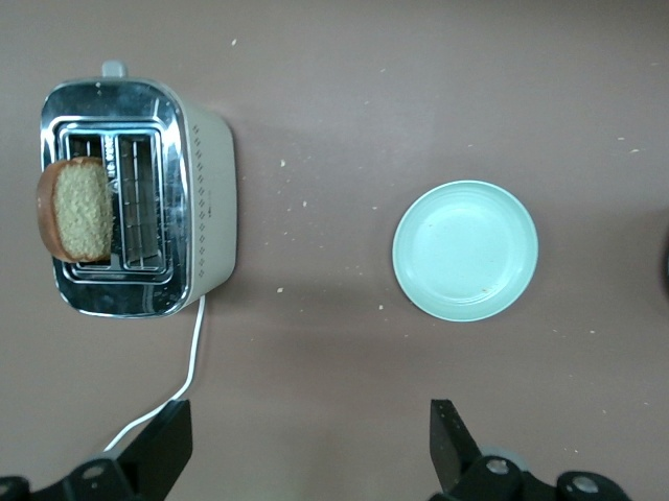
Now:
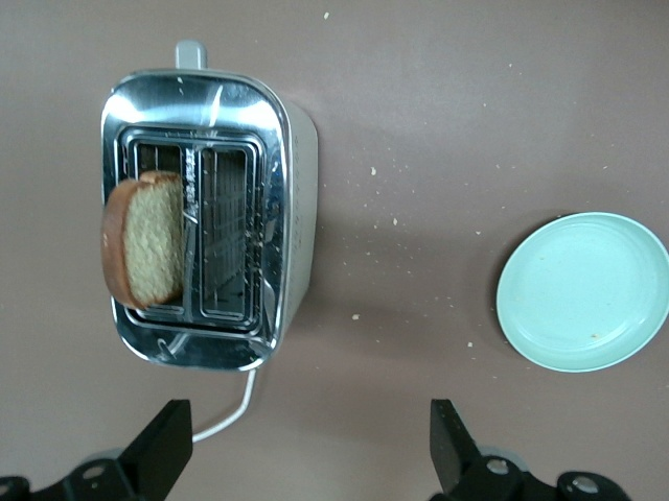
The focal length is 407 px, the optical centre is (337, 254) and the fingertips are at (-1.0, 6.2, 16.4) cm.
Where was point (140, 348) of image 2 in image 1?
[77, 301]
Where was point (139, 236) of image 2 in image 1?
[68, 202]
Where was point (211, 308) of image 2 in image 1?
[135, 265]
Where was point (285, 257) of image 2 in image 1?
[189, 215]
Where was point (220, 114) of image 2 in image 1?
[129, 108]
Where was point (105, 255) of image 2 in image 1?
[39, 214]
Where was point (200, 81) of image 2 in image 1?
[113, 85]
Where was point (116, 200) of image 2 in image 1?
[48, 173]
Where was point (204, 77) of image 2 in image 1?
[116, 82]
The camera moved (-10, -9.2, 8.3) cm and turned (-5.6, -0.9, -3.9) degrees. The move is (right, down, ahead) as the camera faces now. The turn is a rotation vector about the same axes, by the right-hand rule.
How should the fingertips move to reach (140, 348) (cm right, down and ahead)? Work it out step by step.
Same point in image 1: (77, 301)
Lens distortion: small
Without the rotation = (77, 301) rotated by (5.6, 0.9, 3.9) degrees = (86, 243)
Parallax in y = 243 - 348 = -105 px
Pixels from centre = 243 - 254 = -11 px
Depth = (focal length * move down - pixels from centre * move ahead) / parallax = (407 * (-9.2) - (-11) * 8.3) / (-105) = (-3744.4 - (-91.3)) / (-105) = -3653.1 / (-105) = 34.8 cm
Right of the camera ~ -17.0 cm
Down from the camera ~ 8.1 cm
Offset = (right, down, depth) - fingertips = (-17.0, 8.1, 34.8) - (-1.0, 6.2, 16.4) = (-16.0, 1.9, 18.4) cm
Between the fingers? no
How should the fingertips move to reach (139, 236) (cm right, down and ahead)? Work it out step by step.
Same point in image 1: (68, 202)
Lens distortion: small
Without the rotation = (68, 202) rotated by (5.6, 0.9, 3.9) degrees = (77, 143)
Parallax in y = 143 - 236 = -93 px
Pixels from centre = 143 - 254 = -111 px
Depth = (focal length * move down - pixels from centre * move ahead) / parallax = (407 * (-9.2) - (-111) * 8.3) / (-93) = (-3744.4 - (-921.3)) / (-93) = -2823.1 / (-93) = 30.4 cm
Right of the camera ~ -14.9 cm
Down from the camera ~ -1.4 cm
Offset = (right, down, depth) - fingertips = (-14.9, -1.4, 30.4) - (-1.0, 6.2, 16.4) = (-13.9, -7.6, 14.0) cm
Between the fingers? no
